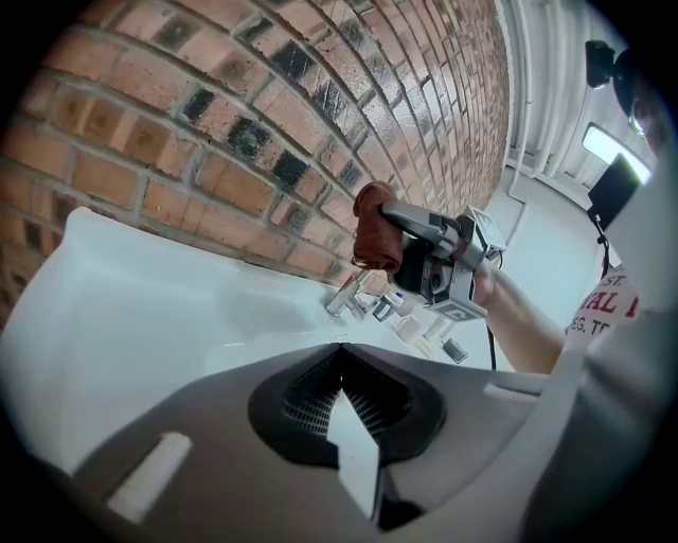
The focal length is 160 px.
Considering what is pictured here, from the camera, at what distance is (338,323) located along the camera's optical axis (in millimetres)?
396

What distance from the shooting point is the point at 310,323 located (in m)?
0.33

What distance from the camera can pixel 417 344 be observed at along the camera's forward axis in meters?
0.67

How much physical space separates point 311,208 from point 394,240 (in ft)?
0.53

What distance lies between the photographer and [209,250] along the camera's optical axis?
0.675ft

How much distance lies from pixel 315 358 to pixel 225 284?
0.722ft

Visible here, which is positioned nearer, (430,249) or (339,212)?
(430,249)

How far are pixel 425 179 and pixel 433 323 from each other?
924mm

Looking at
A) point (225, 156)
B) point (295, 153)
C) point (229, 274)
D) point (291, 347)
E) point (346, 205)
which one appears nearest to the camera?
point (225, 156)

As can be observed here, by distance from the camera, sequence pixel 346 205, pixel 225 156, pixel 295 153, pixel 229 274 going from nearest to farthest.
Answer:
pixel 225 156 < pixel 295 153 < pixel 229 274 < pixel 346 205

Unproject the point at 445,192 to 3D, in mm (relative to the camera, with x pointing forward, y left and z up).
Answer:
(528, -416, 307)

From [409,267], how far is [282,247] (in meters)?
0.22

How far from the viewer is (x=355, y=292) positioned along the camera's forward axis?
14.95 inches

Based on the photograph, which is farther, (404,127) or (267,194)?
(404,127)

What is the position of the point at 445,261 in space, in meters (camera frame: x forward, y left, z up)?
(0.187, -0.138, 0.011)

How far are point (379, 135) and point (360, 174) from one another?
8.7 centimetres

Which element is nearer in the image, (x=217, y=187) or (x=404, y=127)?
(x=217, y=187)

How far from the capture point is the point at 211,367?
0.15 meters

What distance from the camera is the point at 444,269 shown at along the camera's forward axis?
0.561ft

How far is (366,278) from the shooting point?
382mm

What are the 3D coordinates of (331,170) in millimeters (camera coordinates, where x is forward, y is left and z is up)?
(246, 15, 170)

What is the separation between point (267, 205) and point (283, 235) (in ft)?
0.21

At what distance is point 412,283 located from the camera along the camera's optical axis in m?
0.21
